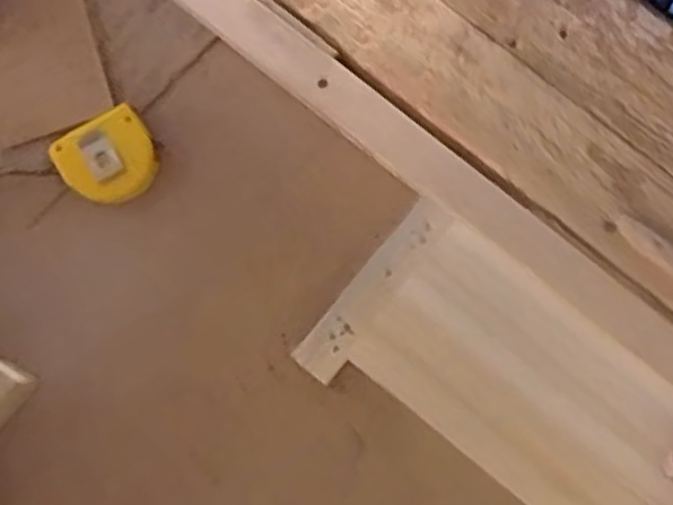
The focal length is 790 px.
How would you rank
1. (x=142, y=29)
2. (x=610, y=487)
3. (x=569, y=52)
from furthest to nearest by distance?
(x=142, y=29) → (x=569, y=52) → (x=610, y=487)

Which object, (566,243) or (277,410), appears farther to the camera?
(277,410)

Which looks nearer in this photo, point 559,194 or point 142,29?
point 559,194

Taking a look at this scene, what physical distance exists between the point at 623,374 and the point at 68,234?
0.357 m

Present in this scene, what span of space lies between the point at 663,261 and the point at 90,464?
0.368 metres

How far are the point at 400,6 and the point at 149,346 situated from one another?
0.270 metres

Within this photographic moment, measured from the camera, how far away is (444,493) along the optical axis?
1.678ft

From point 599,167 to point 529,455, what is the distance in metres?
0.184

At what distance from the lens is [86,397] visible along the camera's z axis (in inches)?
21.49

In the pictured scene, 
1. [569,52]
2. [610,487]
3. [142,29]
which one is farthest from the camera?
[142,29]

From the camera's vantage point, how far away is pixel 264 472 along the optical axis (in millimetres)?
535

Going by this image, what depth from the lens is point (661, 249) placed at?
0.464 meters

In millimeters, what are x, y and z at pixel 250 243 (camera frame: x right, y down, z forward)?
(-52, -8, 554)

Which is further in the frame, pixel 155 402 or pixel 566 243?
pixel 155 402

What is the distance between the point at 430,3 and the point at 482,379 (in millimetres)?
248

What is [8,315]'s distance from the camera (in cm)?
54.4

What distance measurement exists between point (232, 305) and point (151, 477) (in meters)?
0.110

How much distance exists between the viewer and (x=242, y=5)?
0.524 m

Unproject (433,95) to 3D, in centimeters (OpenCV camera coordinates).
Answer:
(6.3, -10.2, 50.6)

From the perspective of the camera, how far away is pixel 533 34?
515 mm

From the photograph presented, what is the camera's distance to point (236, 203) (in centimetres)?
55.3

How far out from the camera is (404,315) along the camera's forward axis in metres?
0.487

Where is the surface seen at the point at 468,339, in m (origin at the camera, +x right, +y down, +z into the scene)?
(0.081, 0.052, 0.481)
